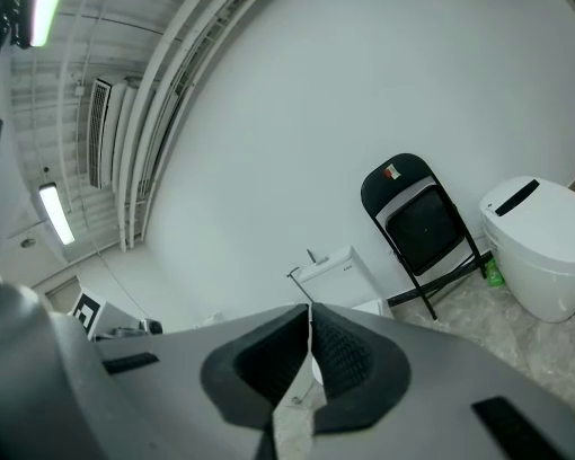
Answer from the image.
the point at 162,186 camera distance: 2.02 metres
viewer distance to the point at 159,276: 3.12 metres
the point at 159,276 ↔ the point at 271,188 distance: 3.38 metres
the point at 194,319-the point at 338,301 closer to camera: The point at 338,301
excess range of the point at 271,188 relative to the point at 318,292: 0.29 metres
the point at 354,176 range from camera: 0.99 metres
